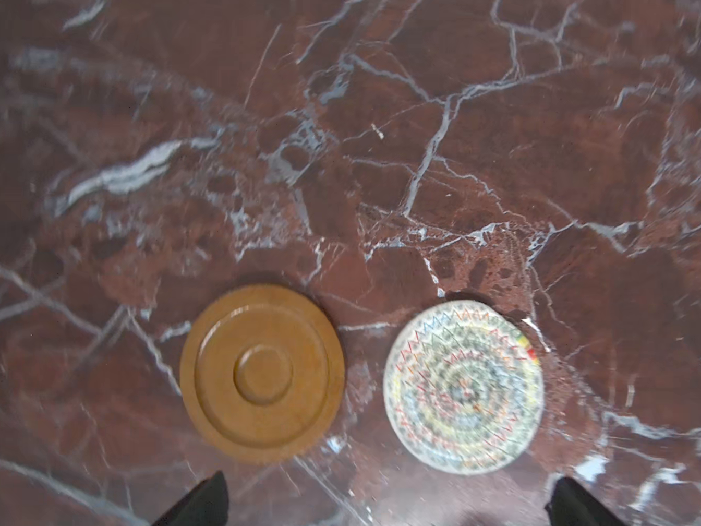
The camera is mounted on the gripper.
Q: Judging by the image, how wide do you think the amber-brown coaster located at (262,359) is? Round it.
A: About 4 in across.
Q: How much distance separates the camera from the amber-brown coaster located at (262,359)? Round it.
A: Around 9 in.
